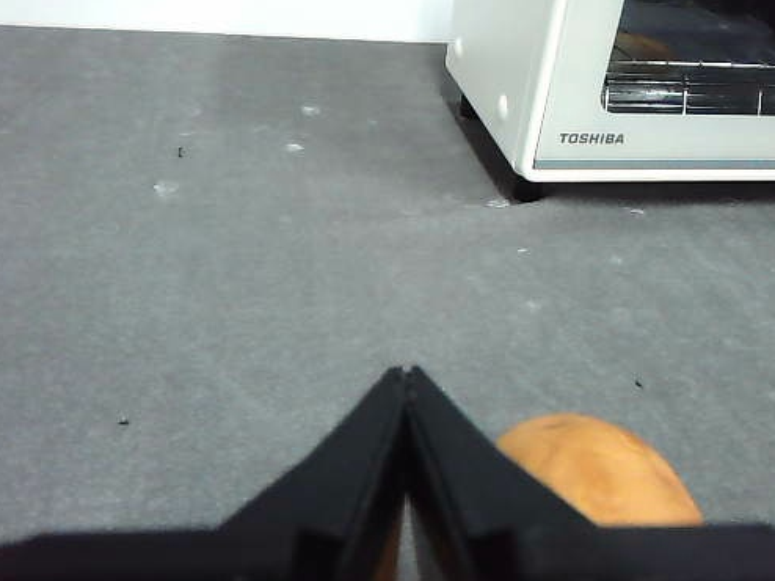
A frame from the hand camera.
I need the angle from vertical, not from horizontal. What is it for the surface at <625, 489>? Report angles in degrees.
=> 80
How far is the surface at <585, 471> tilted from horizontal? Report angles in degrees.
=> 14
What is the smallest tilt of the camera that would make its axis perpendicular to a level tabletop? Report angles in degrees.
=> 54
